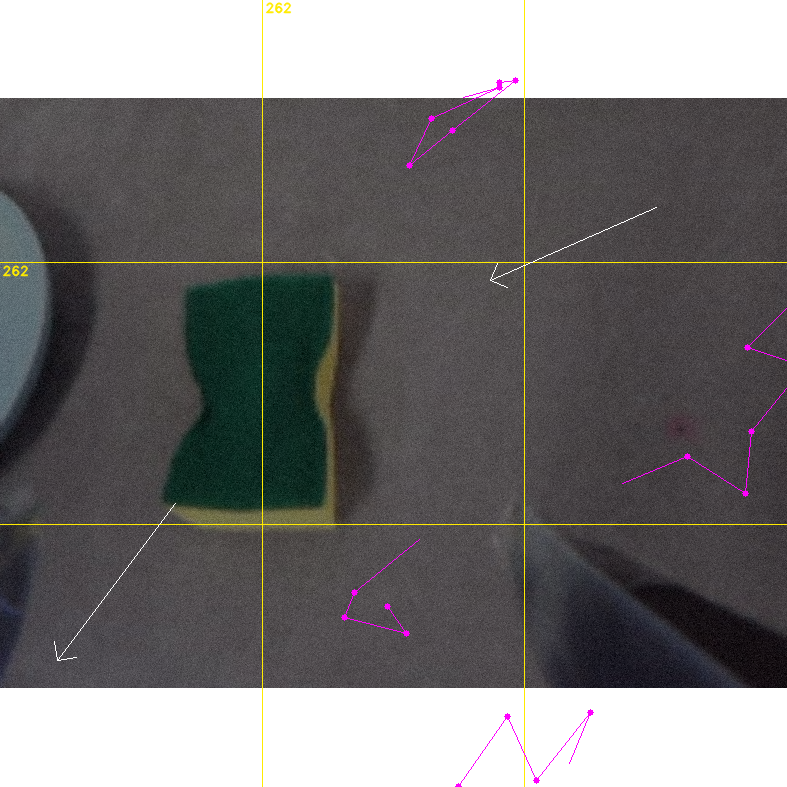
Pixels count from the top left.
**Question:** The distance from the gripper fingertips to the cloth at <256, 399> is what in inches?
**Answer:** 7.3 inches

